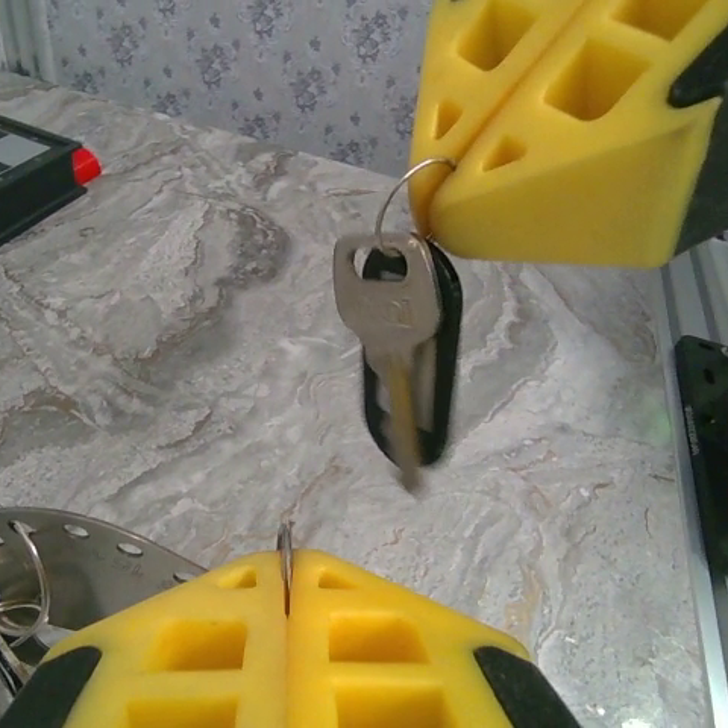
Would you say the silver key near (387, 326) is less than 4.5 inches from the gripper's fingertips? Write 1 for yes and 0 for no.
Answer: 1
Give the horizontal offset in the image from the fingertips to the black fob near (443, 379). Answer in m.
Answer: right: 0.03 metres
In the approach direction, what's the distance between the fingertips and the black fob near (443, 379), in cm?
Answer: 3 centimetres
